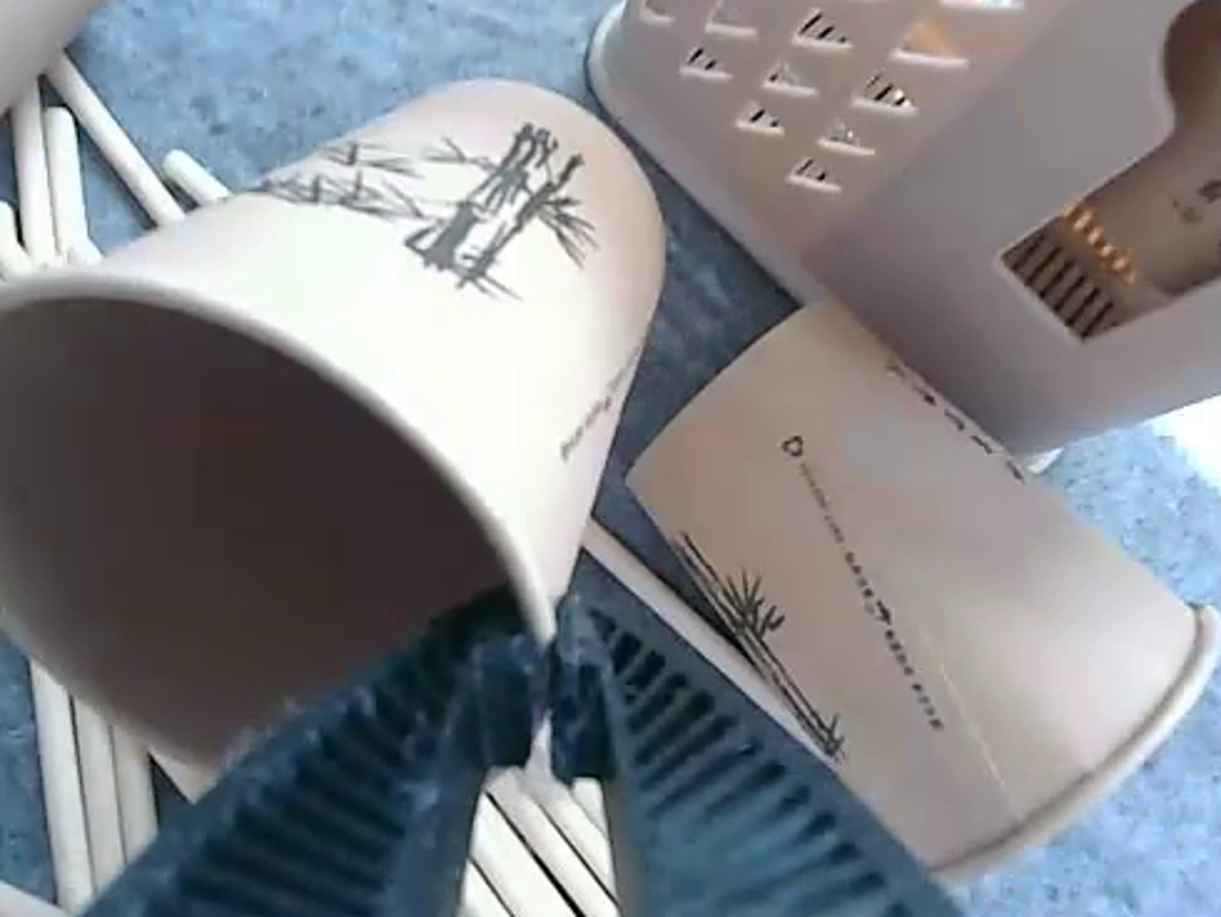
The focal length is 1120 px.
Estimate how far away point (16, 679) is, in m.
0.20
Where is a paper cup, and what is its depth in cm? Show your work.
Location: (965, 649)
Edges: (713, 382), (1115, 784)
Apparent size = √((1115 - 713)² + (784 - 382)²) = 569 px
Real size ≈ 8.7 cm
Distance from the camera = focal length × real size / apparent size = 1120 × 8.7 / 569 = 17.1 cm
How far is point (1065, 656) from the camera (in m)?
0.17
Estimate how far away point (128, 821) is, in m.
0.19
